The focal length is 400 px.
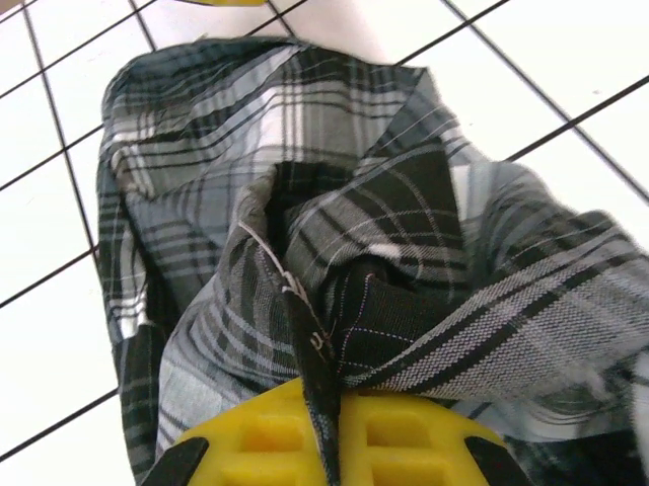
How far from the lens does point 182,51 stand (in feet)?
0.906

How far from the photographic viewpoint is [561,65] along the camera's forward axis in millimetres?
240

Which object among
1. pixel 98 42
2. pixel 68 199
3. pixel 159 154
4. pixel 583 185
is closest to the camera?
pixel 583 185

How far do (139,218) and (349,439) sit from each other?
206 millimetres

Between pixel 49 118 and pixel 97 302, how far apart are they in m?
0.179

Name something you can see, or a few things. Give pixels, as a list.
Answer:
- grey plaid shirt (304, 201)

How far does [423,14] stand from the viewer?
276 mm

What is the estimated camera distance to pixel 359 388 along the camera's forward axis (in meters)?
0.080

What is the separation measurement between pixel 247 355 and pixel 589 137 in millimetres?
221

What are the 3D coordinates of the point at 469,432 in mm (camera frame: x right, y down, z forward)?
(23, 30, 63)

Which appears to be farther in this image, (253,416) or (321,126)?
(321,126)

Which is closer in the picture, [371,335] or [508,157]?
[371,335]

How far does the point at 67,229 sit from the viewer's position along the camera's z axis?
0.949ft

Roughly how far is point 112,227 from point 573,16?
30.9cm

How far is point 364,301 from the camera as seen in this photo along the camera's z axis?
0.311 feet

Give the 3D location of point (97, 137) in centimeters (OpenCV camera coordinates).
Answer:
(-17.8, -8.7, 31.2)

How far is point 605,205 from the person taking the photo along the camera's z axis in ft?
0.686

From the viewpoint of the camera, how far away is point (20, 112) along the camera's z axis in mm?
343
